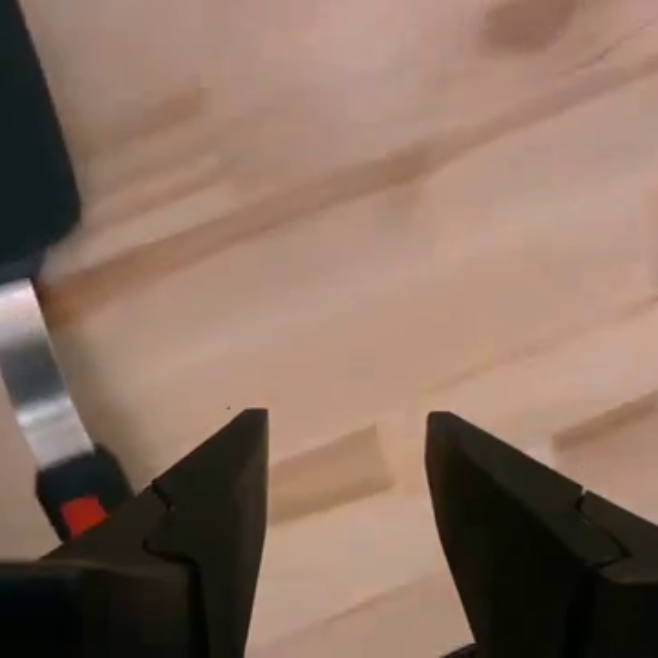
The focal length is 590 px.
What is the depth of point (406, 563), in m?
0.257
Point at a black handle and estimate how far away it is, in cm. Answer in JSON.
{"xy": [83, 487], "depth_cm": 18.3}
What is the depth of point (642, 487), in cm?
27.1
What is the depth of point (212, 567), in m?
0.063
